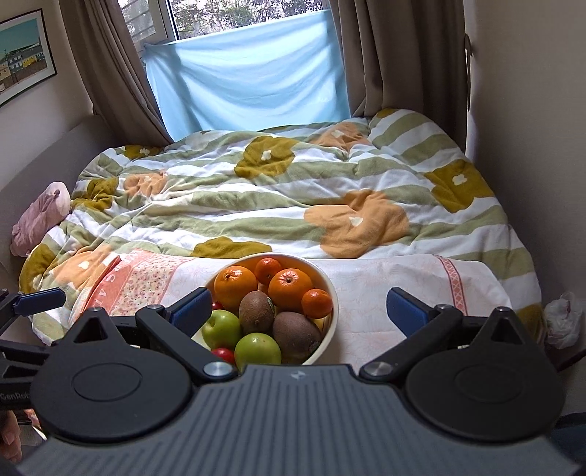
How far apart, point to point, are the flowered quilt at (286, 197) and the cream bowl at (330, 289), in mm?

559 mm.

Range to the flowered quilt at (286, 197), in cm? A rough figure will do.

87 cm.

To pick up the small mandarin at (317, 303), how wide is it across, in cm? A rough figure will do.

4 cm.

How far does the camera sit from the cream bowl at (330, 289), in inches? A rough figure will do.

13 in.

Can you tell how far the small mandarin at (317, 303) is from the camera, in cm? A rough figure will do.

31 cm.

